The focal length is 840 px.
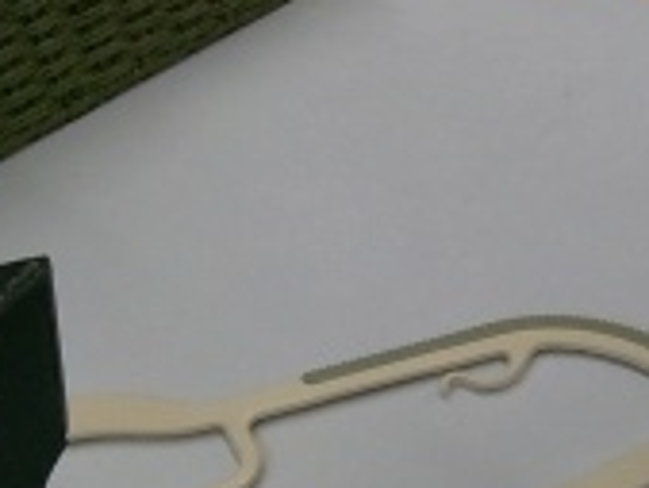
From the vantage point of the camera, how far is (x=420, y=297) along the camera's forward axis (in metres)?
0.295

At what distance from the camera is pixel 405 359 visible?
0.271 m

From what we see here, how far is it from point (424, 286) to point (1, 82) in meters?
0.231

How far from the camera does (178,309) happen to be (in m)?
0.313

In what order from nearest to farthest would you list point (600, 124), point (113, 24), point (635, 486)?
point (635, 486), point (600, 124), point (113, 24)

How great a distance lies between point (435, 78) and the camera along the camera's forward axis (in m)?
0.405

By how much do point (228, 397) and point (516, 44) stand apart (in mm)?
244

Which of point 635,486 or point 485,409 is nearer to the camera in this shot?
point 635,486

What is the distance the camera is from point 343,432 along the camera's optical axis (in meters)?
0.257

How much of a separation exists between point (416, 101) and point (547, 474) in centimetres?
20.6

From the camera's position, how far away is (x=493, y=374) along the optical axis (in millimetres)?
265

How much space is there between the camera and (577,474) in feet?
0.766

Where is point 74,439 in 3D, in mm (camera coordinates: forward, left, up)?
(270, 81, -64)

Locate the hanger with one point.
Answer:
(420, 436)

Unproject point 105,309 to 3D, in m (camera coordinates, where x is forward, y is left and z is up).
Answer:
(0.320, 0.084, -0.025)

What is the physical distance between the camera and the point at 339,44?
0.448 metres

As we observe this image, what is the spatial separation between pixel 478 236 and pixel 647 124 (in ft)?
0.321

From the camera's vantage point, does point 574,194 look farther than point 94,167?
No
